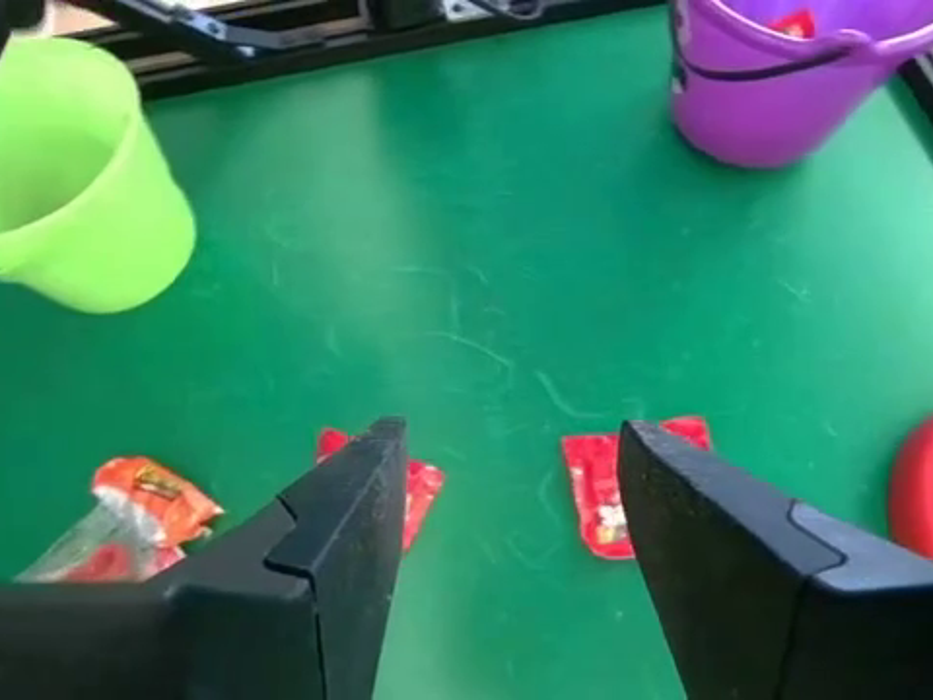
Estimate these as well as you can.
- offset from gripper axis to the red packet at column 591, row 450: 2.4 inches to the right / 5.2 inches down.
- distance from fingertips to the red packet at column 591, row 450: 10.8 inches.
